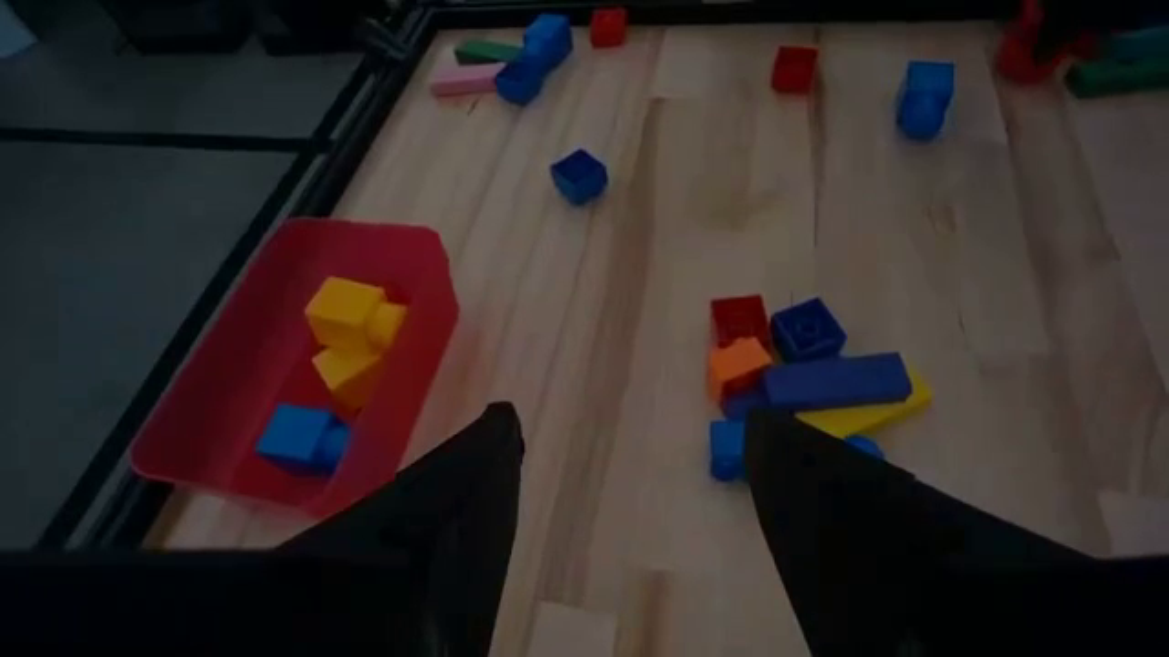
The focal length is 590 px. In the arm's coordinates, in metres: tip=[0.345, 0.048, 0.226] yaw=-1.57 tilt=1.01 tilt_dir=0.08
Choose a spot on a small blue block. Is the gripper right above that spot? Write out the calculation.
Small blue block: pixel (810, 336)
Spot straight below the gripper: (672, 655)
Error right in the picture ≈ 0.094 m
Error up in the picture ≈ 0.161 m
Picture right, in the arm's axes = (cos(yaw), sin(yaw)) = (cos(-1.57), sin(-1.57)) = (0.001, -1.000)
Picture up, in the arm's axes = (-sin(yaw), cos(yaw)) = (1.000, 0.001)
Move = error right · picture right + error up · picture up = 0.094 · (0.001, -1.000) + 0.161 · (1.000, 0.001) = (0.161, -0.094) m
New position = tip + move = (0.345, 0.048) + (0.161, -0.094) = (0.506, -0.046) m
Length of the move = √(0.161² + (-0.094)²) = 0.186 m
Lined up (within 0.02 m)? 0.186 ≥ 0.02, so no
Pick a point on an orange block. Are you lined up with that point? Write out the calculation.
Orange block: pixel (740, 362)
Spot straight below the gripper: (672, 655)
Error right in the picture ≈ 0.051 m
Error up in the picture ≈ 0.142 m
Picture right, in the arm's axes = (cos(yaw), sin(yaw)) = (cos(-1.57), sin(-1.57)) = (0.001, -1.000)
Picture up, in the arm's axes = (-sin(yaw), cos(yaw)) = (1.000, 0.001)
Move = error right · picture right + error up · picture up = 0.051 · (0.001, -1.000) + 0.142 · (1.000, 0.001) = (0.142, -0.051) m
New position = tip + move = (0.345, 0.048) + (0.142, -0.051) = (0.487, -0.003) m
Length of the move = √(0.142² + (-0.051)²) = 0.151 m
Lined up (within 0.02 m)? 0.151 ≥ 0.02, so no
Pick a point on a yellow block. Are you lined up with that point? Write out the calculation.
Yellow block: pixel (850, 420)
Spot straight below the gripper: (672, 655)
Error right in the picture ≈ 0.107 m
Error up in the picture ≈ 0.111 m
Picture right, in the arm's axes = (cos(yaw), sin(yaw)) = (cos(-1.57), sin(-1.57)) = (0.001, -1.000)
Picture up, in the arm's axes = (-sin(yaw), cos(yaw)) = (1.000, 0.001)
Move = error right · picture right + error up · picture up = 0.107 · (0.001, -1.000) + 0.111 · (1.000, 0.001) = (0.111, -0.107) m
New position = tip + move = (0.345, 0.048) + (0.111, -0.107) = (0.456, -0.059) m
Length of the move = √(0.111² + (-0.107)²) = 0.154 m
Lined up (within 0.02 m)? 0.154 ≥ 0.02, so no
